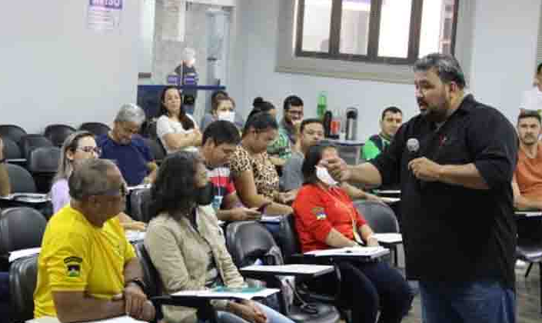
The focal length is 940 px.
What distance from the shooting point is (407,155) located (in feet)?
11.8

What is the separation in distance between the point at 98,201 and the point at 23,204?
245cm

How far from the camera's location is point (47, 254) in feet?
10.9

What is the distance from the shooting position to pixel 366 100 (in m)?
10.9

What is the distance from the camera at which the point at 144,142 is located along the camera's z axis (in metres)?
7.21

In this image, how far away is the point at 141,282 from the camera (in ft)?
12.0

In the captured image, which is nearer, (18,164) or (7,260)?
(7,260)

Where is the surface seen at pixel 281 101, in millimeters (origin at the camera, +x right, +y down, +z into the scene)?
(132, -729, 11533)

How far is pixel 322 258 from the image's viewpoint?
4.89 m

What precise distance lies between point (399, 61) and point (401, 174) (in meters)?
7.32

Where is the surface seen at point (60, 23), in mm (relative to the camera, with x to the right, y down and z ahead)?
(-1969, -1290, 8834)

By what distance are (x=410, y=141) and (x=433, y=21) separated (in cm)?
735

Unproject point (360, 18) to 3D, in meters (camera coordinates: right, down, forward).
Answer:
(1.06, -1.69, 11.08)

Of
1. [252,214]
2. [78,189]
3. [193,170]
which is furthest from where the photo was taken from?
[252,214]

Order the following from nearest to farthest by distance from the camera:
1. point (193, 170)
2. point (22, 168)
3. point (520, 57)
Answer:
point (193, 170) → point (22, 168) → point (520, 57)

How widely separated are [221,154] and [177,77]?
5243 millimetres

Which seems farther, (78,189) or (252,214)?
(252,214)

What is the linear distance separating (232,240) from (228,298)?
0.96 meters

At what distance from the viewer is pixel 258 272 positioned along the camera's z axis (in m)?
4.40

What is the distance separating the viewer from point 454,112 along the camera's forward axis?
3.46 m

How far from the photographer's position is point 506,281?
3.47m

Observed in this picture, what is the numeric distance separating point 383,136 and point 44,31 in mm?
3304

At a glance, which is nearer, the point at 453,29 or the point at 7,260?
the point at 7,260
